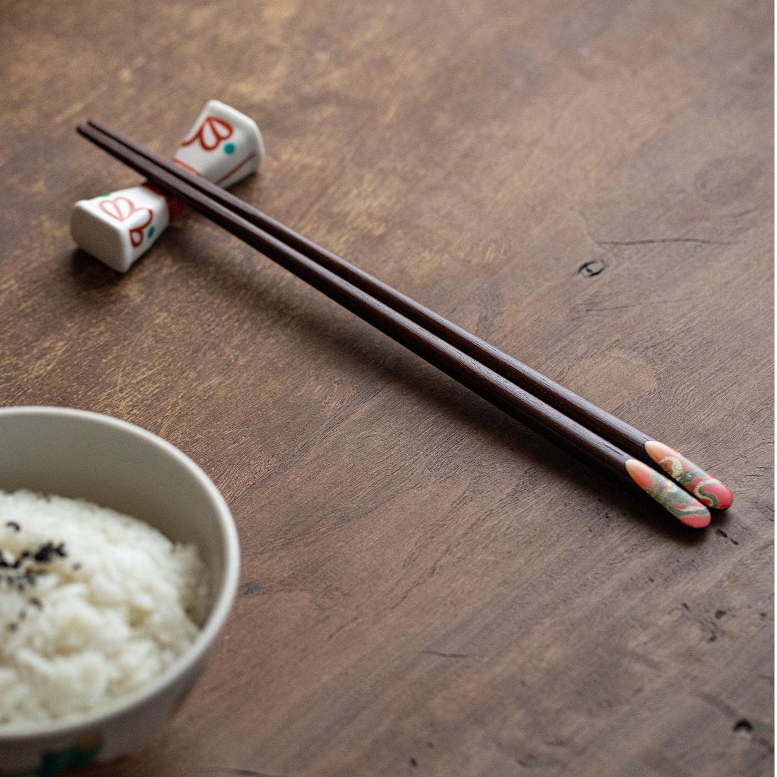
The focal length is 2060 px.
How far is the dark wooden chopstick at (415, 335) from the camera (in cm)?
56.3
